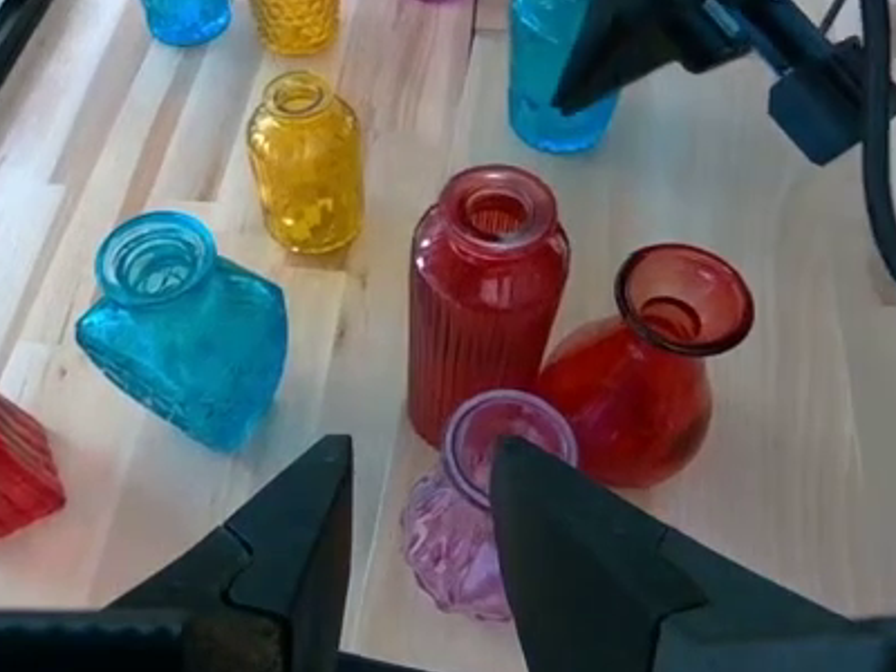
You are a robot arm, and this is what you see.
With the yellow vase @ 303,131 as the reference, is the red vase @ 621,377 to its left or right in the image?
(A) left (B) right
B
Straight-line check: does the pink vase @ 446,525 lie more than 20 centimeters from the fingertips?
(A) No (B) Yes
A
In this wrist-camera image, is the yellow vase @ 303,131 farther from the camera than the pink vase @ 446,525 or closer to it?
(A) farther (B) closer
A
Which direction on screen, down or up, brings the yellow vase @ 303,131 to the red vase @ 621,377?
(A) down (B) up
A
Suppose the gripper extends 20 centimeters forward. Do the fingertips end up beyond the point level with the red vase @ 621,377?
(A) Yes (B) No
A
